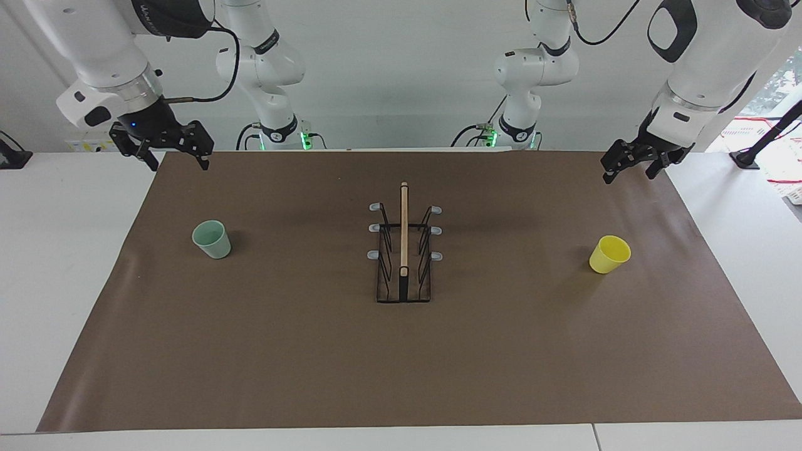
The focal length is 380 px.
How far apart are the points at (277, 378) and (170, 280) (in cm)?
38.6
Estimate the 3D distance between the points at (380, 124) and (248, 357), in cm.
137.0
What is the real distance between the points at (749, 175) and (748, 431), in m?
0.838
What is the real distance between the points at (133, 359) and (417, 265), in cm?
67.8
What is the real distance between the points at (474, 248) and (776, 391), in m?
0.723
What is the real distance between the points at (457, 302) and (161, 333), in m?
0.694
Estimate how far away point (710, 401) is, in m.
0.827
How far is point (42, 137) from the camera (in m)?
1.873
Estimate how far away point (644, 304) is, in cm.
95.2
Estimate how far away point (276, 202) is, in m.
1.118
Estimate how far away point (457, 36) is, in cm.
157.6
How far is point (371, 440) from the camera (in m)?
0.771
